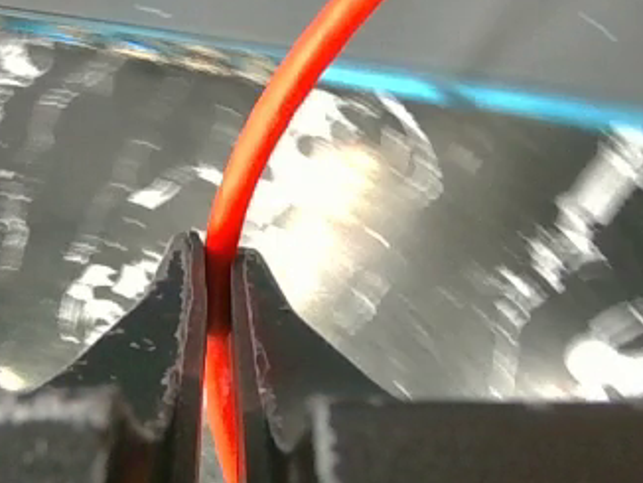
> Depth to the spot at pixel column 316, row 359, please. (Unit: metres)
It's about 0.091 metres away.
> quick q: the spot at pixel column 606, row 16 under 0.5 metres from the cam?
yep
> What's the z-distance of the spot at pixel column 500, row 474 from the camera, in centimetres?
I'd estimate 3.5 centimetres.
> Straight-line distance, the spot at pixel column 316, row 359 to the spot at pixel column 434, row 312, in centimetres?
The distance is about 19.4 centimetres.
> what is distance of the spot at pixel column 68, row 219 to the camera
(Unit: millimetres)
Depth: 345 millimetres.
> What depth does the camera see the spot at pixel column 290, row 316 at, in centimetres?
10.5 centimetres or so.
